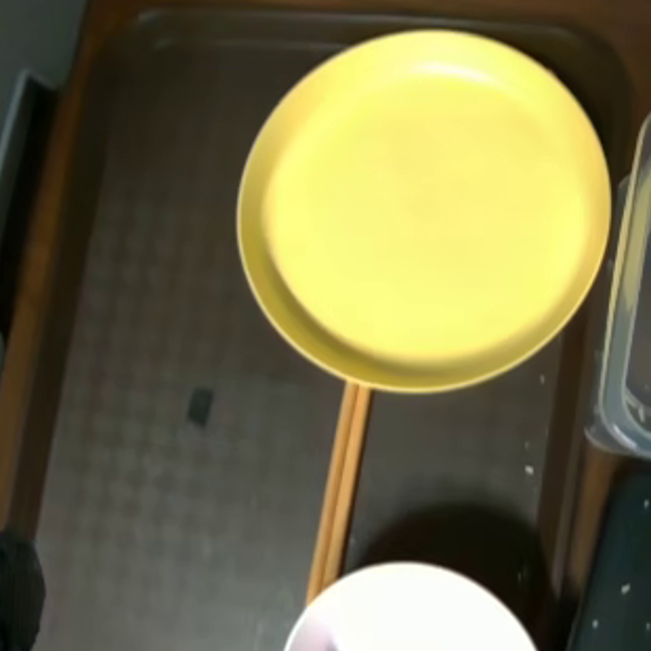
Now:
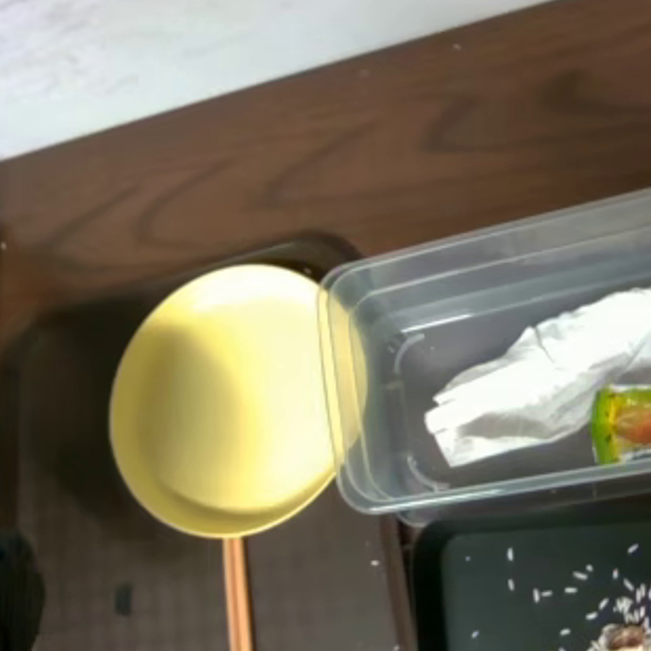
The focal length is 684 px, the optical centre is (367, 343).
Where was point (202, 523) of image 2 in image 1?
[323, 352]
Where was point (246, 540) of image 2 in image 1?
[375, 393]
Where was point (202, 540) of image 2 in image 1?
[319, 372]
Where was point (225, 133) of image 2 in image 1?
out of view
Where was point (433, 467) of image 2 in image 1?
[647, 386]
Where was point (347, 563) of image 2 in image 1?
[494, 459]
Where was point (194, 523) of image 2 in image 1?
[313, 348]
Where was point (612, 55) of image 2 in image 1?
out of view
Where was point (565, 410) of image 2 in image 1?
out of view
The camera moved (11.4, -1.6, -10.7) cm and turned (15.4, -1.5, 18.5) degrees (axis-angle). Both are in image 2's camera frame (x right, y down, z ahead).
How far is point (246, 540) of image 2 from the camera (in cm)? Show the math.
Same point in image 1: (375, 393)
Lens distortion: small
With the camera's turn undone = (375, 393) rotated by (-15.4, 1.5, -18.5) degrees = (441, 574)
Parallax in x = 441 - 246 = 195 px
Pixels from centre = 441 - 367 = 74 px
Depth = (focal length · move right - pixels from centre · move ahead) / parallax = (684 · 11.4 - 74 · (-10.7)) / 195 = (7797.6 - (-791.8)) / 195 = 8589.4 / 195 = 44.0 cm
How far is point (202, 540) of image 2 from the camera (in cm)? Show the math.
Same point in image 1: (319, 372)
Lens distortion: small
With the camera's turn undone = (319, 372) rotated by (-15.4, 1.5, -18.5) degrees = (378, 571)
Parallax in x = 378 - 202 = 176 px
Pixels from centre = 378 - 367 = 11 px
Depth = (focal length · move right - pixels from centre · move ahead) / parallax = (684 · 11.4 - 11 · (-10.7)) / 176 = (7797.6 - (-117.7)) / 176 = 7915.3 / 176 = 45.0 cm
